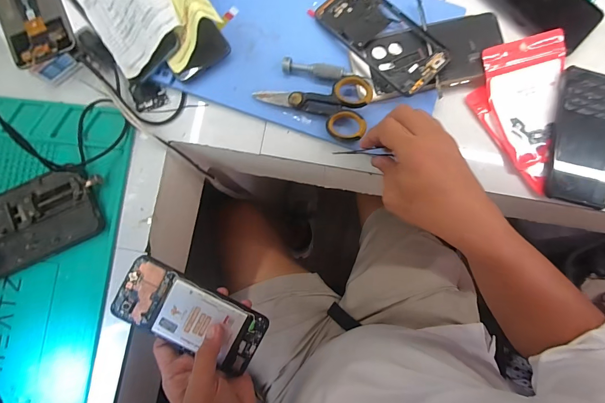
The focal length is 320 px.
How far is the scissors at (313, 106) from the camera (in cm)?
37.6
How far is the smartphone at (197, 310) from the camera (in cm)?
35.0
